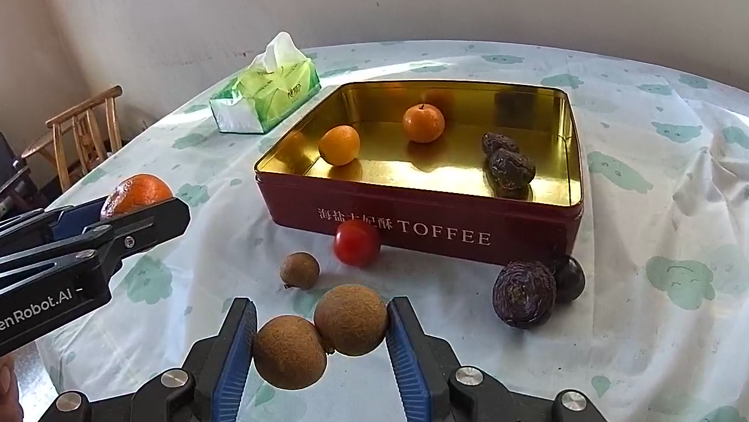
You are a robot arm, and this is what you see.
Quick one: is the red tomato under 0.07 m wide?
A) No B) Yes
B)

